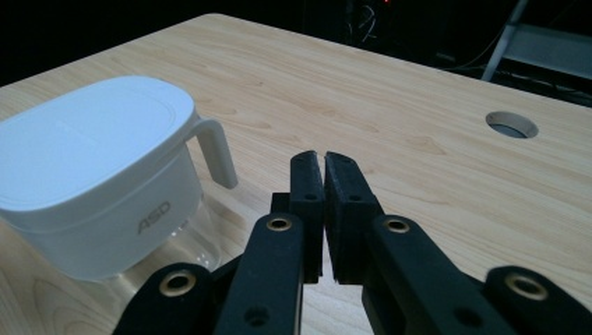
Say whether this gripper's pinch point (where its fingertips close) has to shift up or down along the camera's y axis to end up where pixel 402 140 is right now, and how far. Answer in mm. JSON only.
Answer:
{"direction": "up", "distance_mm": 31}

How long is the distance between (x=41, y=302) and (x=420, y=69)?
1.494 ft

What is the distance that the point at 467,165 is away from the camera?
272 mm

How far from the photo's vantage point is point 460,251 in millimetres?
209

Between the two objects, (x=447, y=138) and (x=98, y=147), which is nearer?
(x=98, y=147)

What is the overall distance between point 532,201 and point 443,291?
0.834 feet

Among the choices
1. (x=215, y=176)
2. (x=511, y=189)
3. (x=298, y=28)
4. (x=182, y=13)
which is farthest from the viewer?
(x=298, y=28)

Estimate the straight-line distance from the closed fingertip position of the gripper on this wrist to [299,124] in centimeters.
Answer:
21.4

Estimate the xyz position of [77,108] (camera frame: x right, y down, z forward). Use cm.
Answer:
(-10.2, -2.8, 14.2)

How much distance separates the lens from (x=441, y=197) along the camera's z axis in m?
0.245

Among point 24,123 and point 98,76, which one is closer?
point 24,123

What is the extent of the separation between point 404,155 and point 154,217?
22.7 centimetres

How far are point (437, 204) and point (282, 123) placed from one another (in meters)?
0.169

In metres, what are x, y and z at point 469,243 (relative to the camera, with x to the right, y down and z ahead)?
(0.127, 0.054, 0.214)

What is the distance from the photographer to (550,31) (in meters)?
1.169

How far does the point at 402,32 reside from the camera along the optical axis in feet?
5.079

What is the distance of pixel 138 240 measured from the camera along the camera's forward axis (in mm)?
129

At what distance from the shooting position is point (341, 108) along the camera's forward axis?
13.44 inches

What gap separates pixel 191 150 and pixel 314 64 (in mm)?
222

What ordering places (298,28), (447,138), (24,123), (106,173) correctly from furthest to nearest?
(298,28) → (447,138) → (24,123) → (106,173)

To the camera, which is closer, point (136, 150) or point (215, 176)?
point (136, 150)

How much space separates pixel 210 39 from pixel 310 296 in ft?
1.461

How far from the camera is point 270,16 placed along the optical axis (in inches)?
47.03

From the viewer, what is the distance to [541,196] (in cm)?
24.5

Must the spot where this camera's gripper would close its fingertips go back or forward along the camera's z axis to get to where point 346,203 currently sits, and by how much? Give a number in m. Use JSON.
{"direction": "back", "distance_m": 0.035}

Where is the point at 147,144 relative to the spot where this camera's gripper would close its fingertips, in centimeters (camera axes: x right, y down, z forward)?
(-6.8, -1.3, 1.1)

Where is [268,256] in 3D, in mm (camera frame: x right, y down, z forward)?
(-5, 18, 60)
